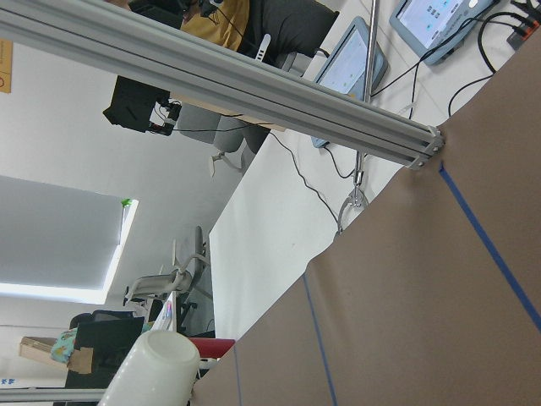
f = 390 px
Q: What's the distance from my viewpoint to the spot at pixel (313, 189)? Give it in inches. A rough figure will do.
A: I'd estimate 43 in.
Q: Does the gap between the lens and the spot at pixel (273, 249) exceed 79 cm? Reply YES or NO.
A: YES
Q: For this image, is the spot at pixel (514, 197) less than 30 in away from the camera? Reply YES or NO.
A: YES
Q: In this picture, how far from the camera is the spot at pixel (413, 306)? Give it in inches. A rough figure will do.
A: The spot at pixel (413, 306) sits about 23 in away.
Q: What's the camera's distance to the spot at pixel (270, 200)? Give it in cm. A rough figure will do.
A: Looks like 133 cm.
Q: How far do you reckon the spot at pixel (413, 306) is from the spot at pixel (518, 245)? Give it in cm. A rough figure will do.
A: My estimate is 18 cm.
